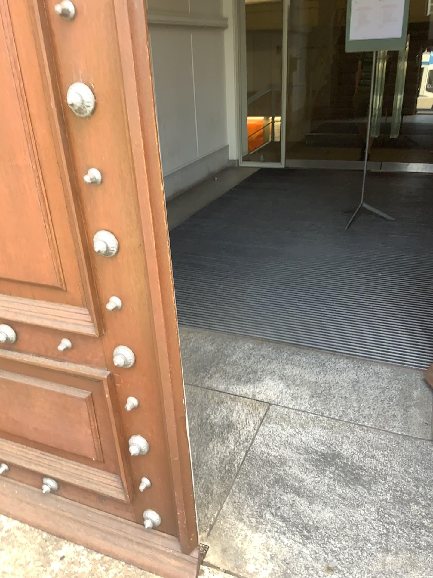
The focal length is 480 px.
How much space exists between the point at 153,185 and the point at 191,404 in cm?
146

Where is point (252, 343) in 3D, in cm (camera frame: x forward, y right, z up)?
(266, 21, -34)

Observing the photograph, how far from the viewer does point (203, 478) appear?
1807mm

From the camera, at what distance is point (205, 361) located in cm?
251

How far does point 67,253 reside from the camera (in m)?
1.17

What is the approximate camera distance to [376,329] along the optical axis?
2.73 meters

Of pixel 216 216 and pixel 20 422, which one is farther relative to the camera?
pixel 216 216

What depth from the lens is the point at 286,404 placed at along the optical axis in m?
2.18

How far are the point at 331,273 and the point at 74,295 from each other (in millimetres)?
2553

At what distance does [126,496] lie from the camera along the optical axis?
1504 millimetres

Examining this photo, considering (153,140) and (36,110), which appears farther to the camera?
(36,110)

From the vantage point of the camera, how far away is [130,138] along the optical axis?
94 cm

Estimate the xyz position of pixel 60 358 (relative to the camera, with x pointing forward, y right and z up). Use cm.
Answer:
(135, -43, -21)

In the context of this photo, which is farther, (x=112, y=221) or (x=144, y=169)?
(x=112, y=221)

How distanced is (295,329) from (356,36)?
2.52m

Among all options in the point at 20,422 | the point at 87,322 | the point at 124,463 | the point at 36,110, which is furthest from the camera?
the point at 20,422

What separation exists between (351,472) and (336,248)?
236 centimetres

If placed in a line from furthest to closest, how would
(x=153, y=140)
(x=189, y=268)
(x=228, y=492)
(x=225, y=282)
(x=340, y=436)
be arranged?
(x=189, y=268) > (x=225, y=282) > (x=340, y=436) > (x=228, y=492) > (x=153, y=140)

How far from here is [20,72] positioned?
3.32 ft

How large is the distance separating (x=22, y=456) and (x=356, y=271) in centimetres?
259

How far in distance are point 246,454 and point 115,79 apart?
4.91ft

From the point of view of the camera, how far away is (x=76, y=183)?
106 cm

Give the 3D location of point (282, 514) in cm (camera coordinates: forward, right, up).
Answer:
(165, 23, -80)
